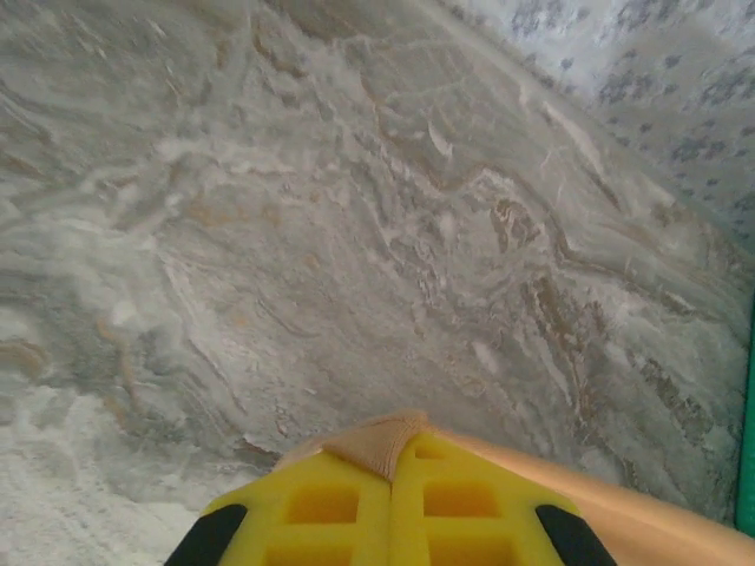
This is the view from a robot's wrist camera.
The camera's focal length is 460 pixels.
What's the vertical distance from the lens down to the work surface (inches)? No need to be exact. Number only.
12

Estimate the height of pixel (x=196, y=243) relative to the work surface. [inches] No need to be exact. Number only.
0

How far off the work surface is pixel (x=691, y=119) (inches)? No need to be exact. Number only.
2

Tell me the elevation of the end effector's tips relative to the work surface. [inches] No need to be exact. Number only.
9

